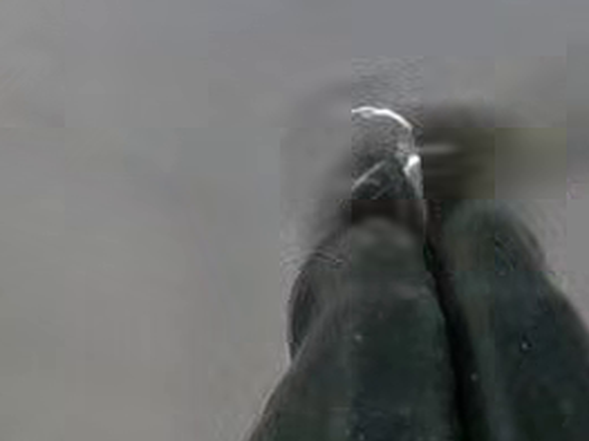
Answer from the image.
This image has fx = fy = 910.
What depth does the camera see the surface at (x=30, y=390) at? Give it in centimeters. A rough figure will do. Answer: 86 cm
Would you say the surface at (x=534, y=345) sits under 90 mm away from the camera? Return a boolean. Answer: true
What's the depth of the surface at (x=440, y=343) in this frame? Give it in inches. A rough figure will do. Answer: 3 in
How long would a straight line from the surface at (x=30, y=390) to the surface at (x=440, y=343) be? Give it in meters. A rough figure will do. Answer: 0.84 m
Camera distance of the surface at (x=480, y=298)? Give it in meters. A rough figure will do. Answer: 0.07 m
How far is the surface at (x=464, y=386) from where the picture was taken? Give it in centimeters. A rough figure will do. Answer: 7 cm
